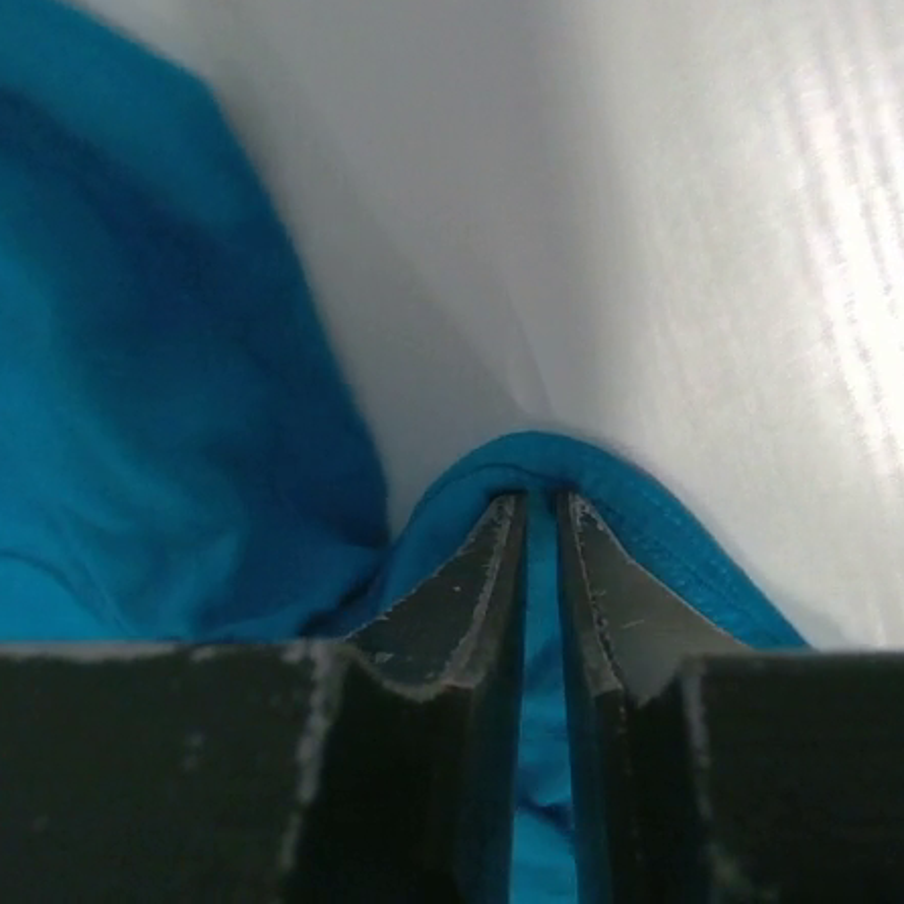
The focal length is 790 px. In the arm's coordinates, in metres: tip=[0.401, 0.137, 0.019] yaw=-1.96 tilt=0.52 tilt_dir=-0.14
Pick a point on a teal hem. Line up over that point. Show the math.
Teal hem: pixel (663, 519)
Spot straight below the gripper: (540, 502)
Gap right in the image ~ 0.023 m
Gap up in the image ~ -0.004 m
Image right, in the arm's axes = (cos(yaw), sin(yaw)) = (cos(-1.96), sin(-1.96)) = (-0.379, -0.925)
Image up, in the arm's axes = (-sin(yaw), cos(yaw)) = (0.925, -0.379)
Move = gap right * image right + gap up * image up = 0.023 * (-0.379, -0.925) + (-0.004) * (0.925, -0.379) = (-0.012, -0.020) m
Goal = tip + move = (0.401, 0.137) + (-0.012, -0.020) = (0.389, 0.117) m
Length of the move = sqrt((-0.012)**2 + (-0.020)**2) = 0.023 m
Lined up before moving (within 0.02 m)? 0.023 >= 0.02, so no
